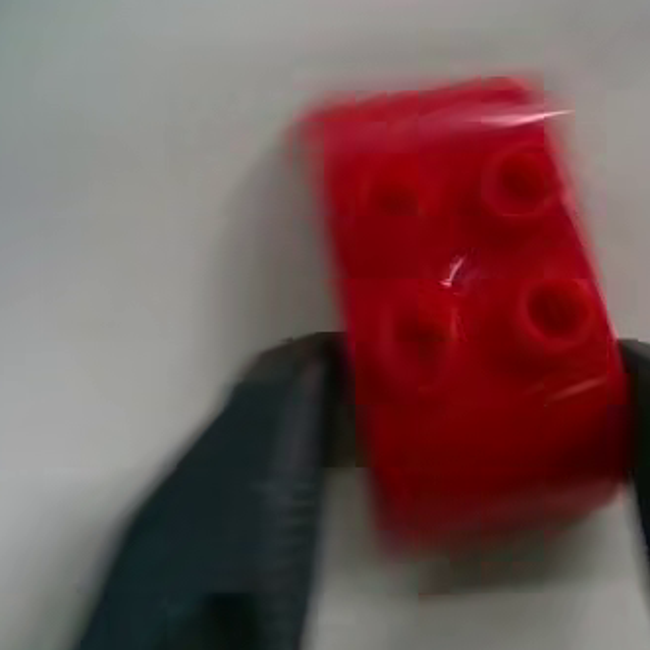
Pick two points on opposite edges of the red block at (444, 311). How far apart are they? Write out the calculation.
True size ≈ 3.0 cm
Endpoints: (345, 330), (598, 284)
Size in the image = √((598 - 345)² + (330 - 284)²) = 257 px
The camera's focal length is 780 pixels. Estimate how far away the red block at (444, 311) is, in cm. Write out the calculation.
Distance from the camera = focal length · true size / size in the image = 780 · 3.0 / 257 = 9.1 cm
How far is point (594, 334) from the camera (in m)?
0.088
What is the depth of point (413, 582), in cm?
9.5
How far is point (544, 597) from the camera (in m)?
0.095
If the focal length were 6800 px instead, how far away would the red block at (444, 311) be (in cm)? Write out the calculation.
Distance from the camera = focal length · true size / size in the image = 6800 · 3.0 / 257 = 79.4 cm
